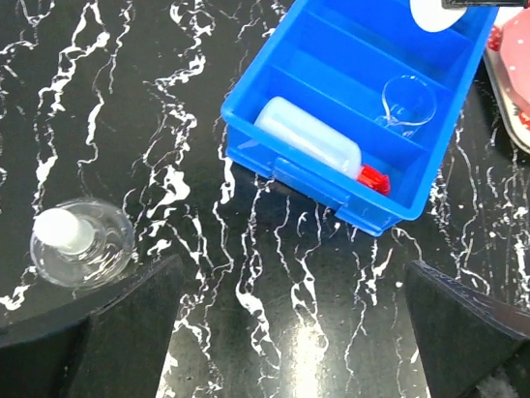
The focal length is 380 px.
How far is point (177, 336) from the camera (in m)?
0.35
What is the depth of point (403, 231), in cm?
42.1
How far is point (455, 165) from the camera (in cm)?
45.9
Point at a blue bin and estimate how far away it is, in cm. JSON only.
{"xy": [349, 37], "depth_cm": 40.7}
